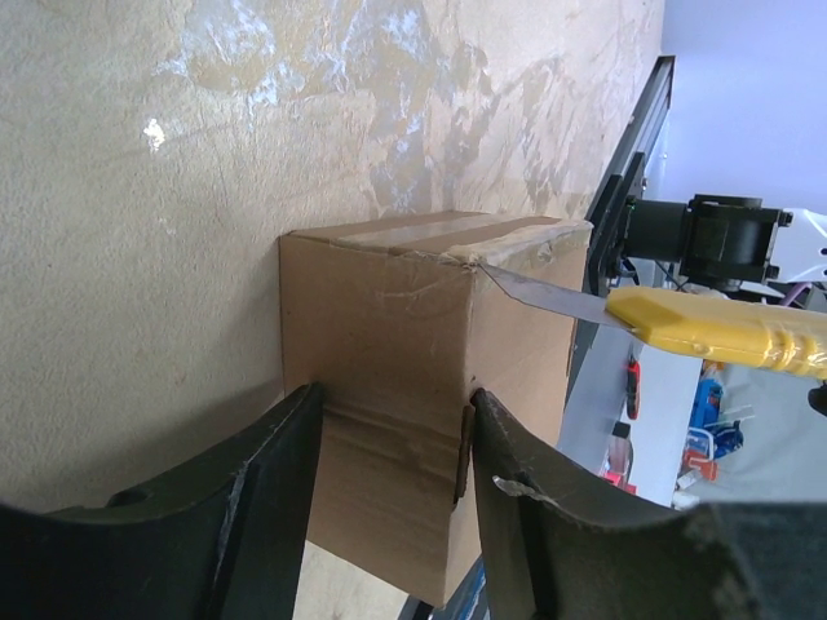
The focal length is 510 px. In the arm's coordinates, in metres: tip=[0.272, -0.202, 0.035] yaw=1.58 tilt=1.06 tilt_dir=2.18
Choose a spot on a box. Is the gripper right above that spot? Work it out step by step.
Box: at (394, 319)
Where the gripper would land: (313, 370)
Error right in the picture ≈ -0.009 m (measured in the arm's xy plane; from this camera angle, the point appears right of the landing spot)
Error up in the picture ≈ 0.029 m
Picture right, in the arm's axes = (cos(yaw), sin(yaw)) = (cos(1.58), sin(1.58)) = (-0.009, 1.000)
Picture up, in the arm's axes = (-sin(yaw), cos(yaw)) = (-1.000, -0.009)
Move = error right × picture right + error up × picture up = -0.009 × (-0.009, 1.000) + 0.029 × (-1.000, -0.009) = (-0.029, -0.009) m
Goal = tip + move = (0.272, -0.202) + (-0.029, -0.009) = (0.243, -0.211) m
Length of the move = √((-0.029)² + (-0.009)²) = 0.030 m
Lined up (within 0.02 m)? 0.030 ≥ 0.02, so no
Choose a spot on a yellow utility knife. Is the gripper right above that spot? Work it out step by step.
Yellow utility knife: at (711, 328)
Where the gripper would land: (313, 370)
Error right in the picture ≈ 0.000 m
Error up in the picture ≈ 0.038 m
Picture right, in the arm's axes = (cos(yaw), sin(yaw)) = (cos(1.58), sin(1.58)) = (-0.009, 1.000)
Picture up, in the arm's axes = (-sin(yaw), cos(yaw)) = (-1.000, -0.009)
Move = error right × picture right + error up × picture up = 0.000 × (-0.009, 1.000) + 0.038 × (-1.000, -0.009) = (-0.038, 0.000) m
Goal = tip + move = (0.272, -0.202) + (-0.038, 0.000) = (0.234, -0.202) m
Length of the move = √((-0.038)² + 0.000²) = 0.038 m
Lined up (within 0.02 m)? 0.038 ≥ 0.02, so no
